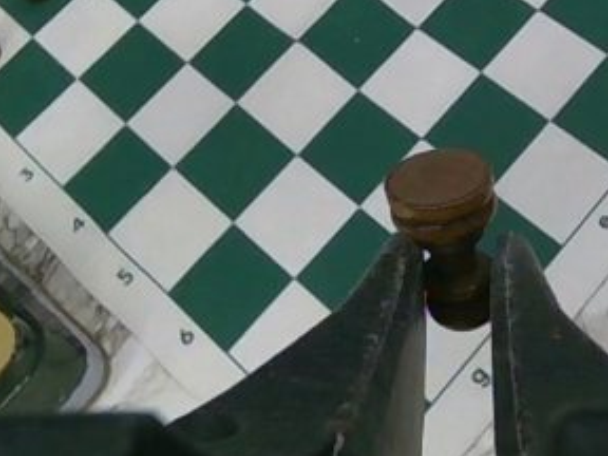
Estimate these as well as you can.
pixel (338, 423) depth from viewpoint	7.9 centimetres.
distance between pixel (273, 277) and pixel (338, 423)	29.1 centimetres.
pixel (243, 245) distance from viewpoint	37.9 centimetres.
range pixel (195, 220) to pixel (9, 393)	9.5 centimetres.
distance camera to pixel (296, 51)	40.2 centimetres.
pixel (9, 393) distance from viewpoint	33.6 centimetres.
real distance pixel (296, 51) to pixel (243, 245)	8.8 centimetres.
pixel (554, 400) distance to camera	8.1 centimetres.
